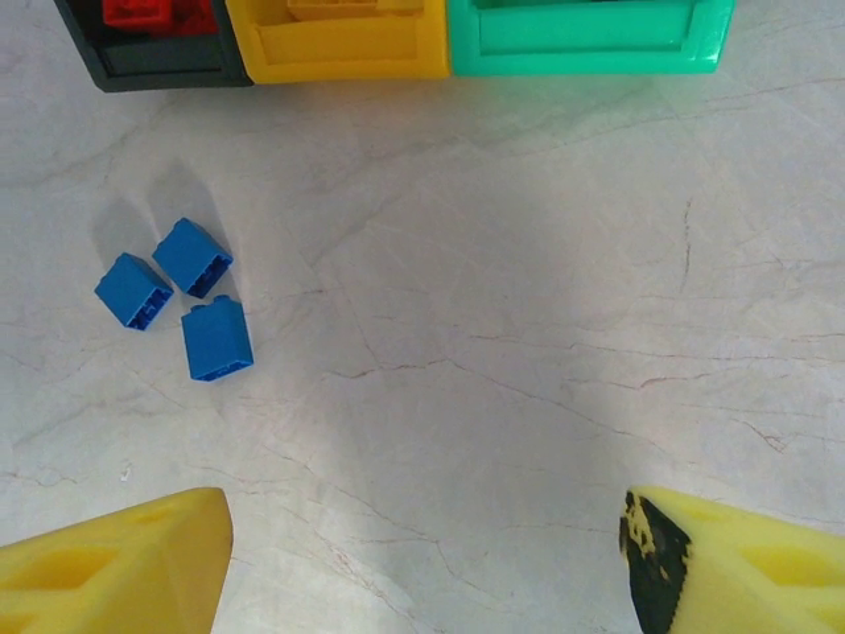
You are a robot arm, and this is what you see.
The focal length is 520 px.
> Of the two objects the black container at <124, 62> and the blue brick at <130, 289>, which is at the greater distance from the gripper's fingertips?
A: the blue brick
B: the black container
B
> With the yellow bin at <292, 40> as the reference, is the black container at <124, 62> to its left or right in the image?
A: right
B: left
B
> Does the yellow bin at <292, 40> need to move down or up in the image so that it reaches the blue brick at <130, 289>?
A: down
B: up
A
